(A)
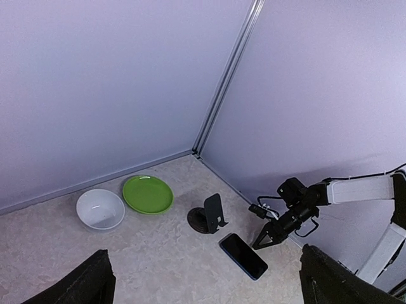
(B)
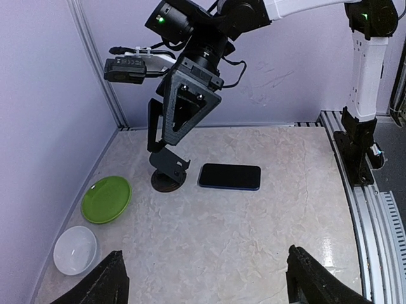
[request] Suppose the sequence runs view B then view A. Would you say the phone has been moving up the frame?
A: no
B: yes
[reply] A
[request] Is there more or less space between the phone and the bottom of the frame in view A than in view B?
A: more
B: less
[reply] B
